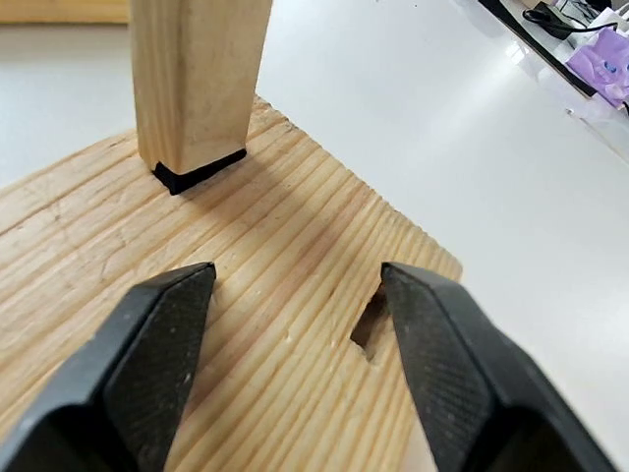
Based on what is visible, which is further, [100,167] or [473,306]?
[100,167]

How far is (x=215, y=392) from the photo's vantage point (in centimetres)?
8.8

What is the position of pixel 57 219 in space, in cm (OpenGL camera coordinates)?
(-8.0, 1.1, -9.6)

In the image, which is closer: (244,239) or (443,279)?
(443,279)

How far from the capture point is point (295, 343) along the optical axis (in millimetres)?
102

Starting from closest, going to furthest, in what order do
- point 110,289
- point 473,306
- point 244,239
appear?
point 473,306 < point 110,289 < point 244,239

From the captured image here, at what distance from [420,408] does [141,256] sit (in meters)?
0.094

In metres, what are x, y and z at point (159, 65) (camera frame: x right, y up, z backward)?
(-0.042, 0.055, -0.087)

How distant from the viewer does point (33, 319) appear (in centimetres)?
8.3

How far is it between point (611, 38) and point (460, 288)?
715 mm

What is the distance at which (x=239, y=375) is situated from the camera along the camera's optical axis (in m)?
0.092

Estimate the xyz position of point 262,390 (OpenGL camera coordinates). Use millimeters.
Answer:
(-13, -42, -92)

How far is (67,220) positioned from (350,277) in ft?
0.331

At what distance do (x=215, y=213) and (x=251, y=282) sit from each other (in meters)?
0.031

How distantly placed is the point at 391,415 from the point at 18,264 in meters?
0.126

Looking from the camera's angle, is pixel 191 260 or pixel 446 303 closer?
pixel 446 303

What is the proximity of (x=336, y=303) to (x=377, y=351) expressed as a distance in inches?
0.91

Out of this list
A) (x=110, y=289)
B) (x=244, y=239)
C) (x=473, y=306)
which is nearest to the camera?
(x=473, y=306)

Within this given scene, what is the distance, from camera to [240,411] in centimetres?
8.8

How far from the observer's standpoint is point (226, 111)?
0.350 ft

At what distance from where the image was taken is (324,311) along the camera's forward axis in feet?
0.365

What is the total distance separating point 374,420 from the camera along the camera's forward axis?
0.324 ft

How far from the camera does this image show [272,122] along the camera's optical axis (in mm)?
149
